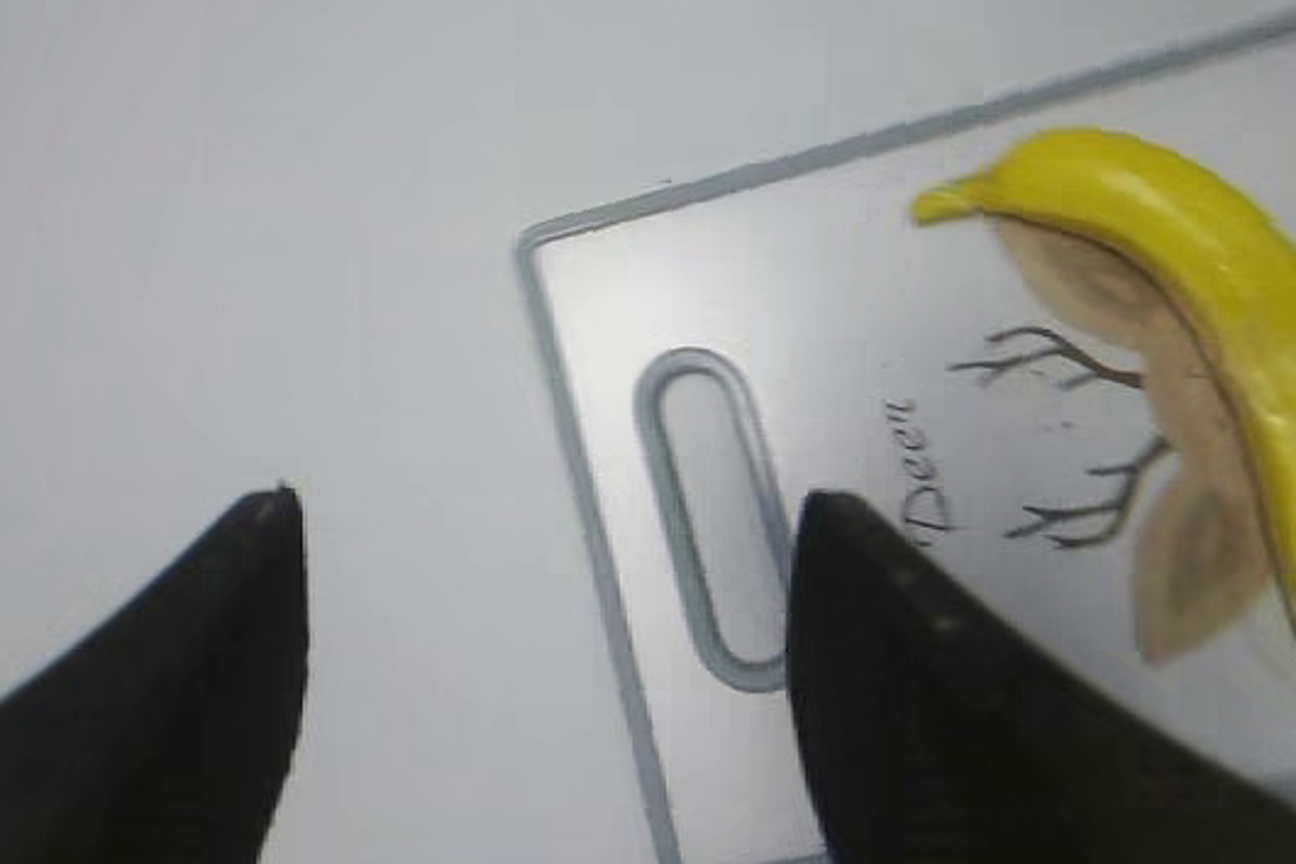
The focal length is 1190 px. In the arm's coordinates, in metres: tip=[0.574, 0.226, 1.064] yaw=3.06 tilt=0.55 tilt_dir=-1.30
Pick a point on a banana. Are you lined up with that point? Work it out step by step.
Banana: pixel (1109, 189)
Spot straight below the gripper: (708, 490)
Offset right in the picture ≈ 0.124 m
Offset up in the picture ≈ 0.094 m
Picture right, in the arm's axes = (cos(yaw), sin(yaw)) = (cos(3.06), sin(3.06)) = (-0.997, 0.082)
Picture up, in the arm's axes = (-sin(yaw), cos(yaw)) = (-0.082, -0.997)
Move = offset right * picture right + offset up * picture up = 0.124 * (-0.997, 0.082) + 0.094 * (-0.082, -0.997) = (-0.131, -0.084) m
New position = tip + move = (0.574, 0.226) + (-0.131, -0.084) = (0.443, 0.142) m
Length of the move = sqrt((-0.131)^2 + (-0.084)^2) = 0.156 m
Lined up (within 0.02 m)? 0.156 >= 0.02, so no
